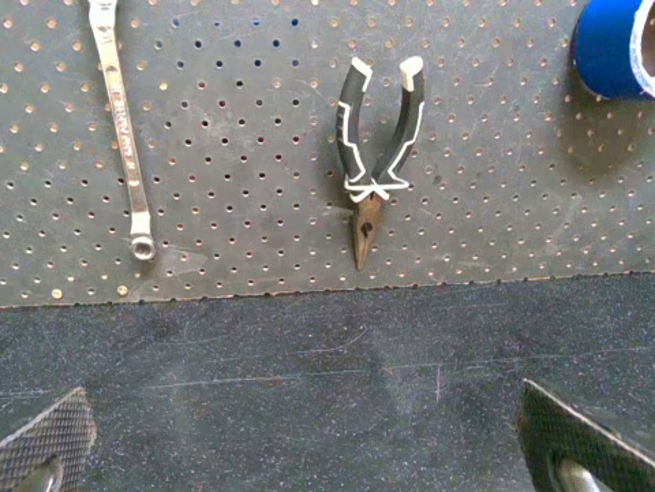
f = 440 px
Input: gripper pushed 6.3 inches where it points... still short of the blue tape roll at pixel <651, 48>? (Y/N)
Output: Y
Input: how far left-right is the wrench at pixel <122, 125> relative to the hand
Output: 5.1 inches to the left
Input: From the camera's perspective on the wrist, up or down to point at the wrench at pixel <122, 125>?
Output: Up
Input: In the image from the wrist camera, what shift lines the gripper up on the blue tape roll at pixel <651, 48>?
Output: 9.4 inches to the right; 2.4 inches up
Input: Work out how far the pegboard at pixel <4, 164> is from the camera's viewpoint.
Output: 12.3 inches
